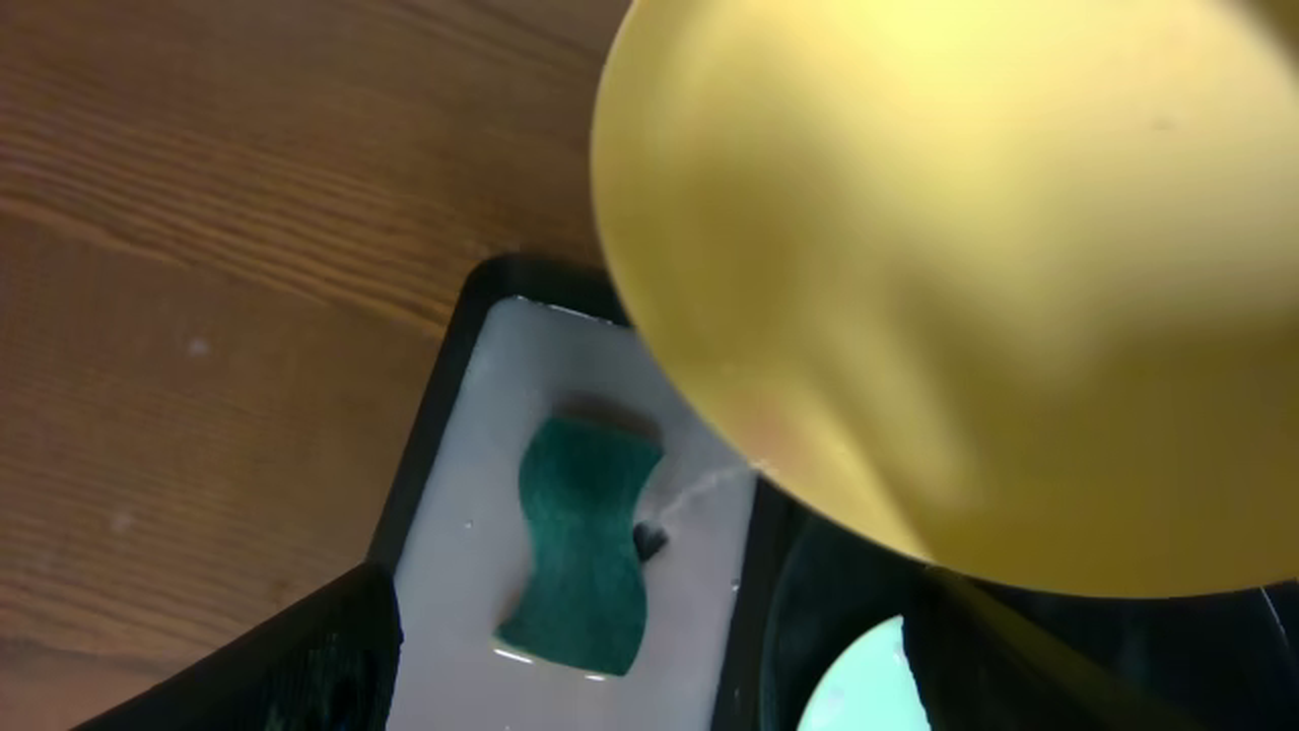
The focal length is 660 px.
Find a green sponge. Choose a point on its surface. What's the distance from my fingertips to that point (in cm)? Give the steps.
Where the fingertips would meet: pixel (647, 599), depth ~ 9.5 cm
Green sponge: pixel (575, 626), depth ~ 30.5 cm
Forward = object depth - fingertip depth = 30.5 - 9.5 = 21.0 cm
Right of the fingertips ~ -3.5 cm
Down from the fingertips ~ 8.7 cm
Straight-line distance = sqrt(forward**2 + right**2 + down**2) = sqrt(21.0**2 + (-3.5)**2 + 8.7**2) = 23.0 cm
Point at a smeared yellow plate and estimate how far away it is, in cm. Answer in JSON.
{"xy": [948, 195], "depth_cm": 14.4}
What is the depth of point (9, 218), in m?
0.35
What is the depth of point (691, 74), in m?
0.15
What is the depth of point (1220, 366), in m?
0.14
